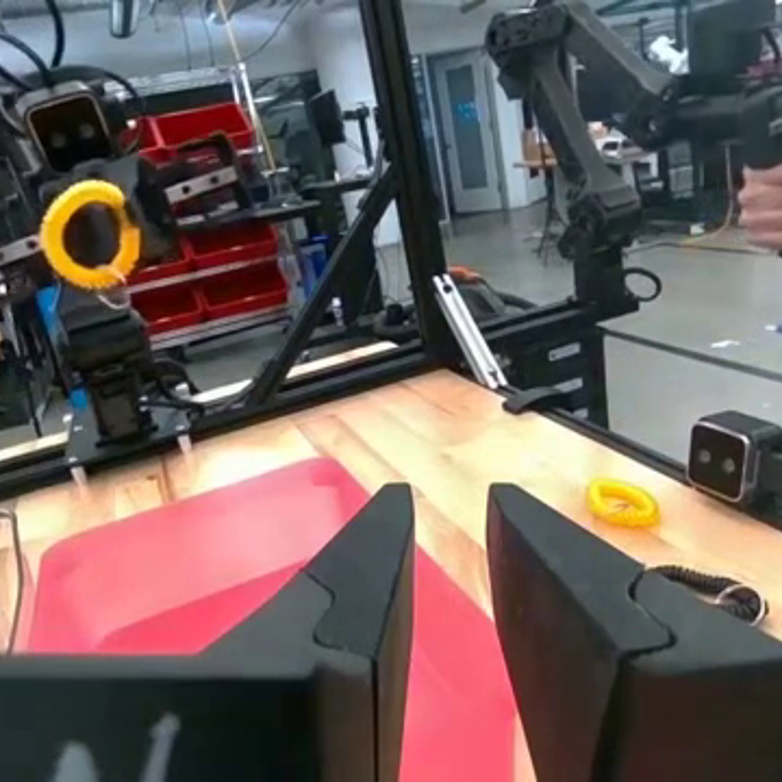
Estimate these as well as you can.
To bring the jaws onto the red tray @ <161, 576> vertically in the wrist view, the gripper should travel 20.8 cm down.
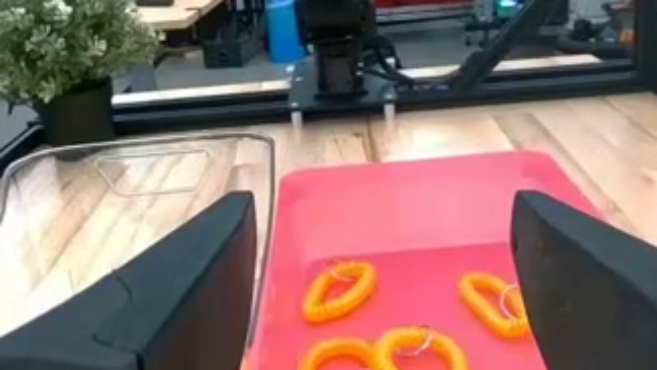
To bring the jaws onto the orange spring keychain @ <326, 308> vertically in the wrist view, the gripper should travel 20.0 cm down.
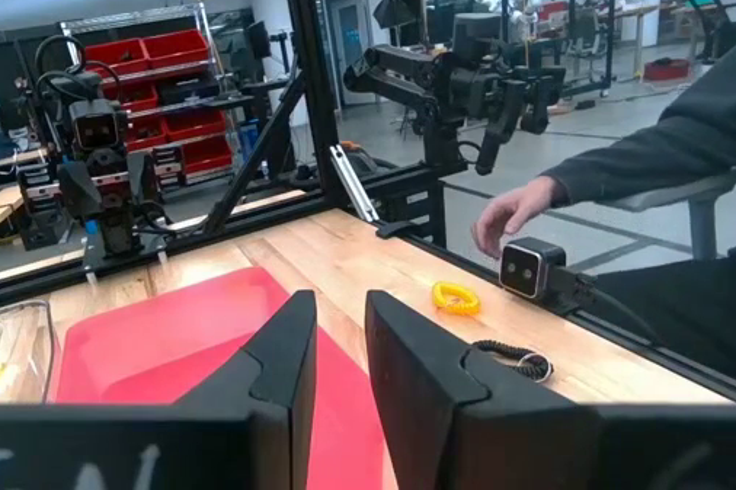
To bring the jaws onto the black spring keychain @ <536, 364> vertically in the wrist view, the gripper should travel 15.8 cm down.
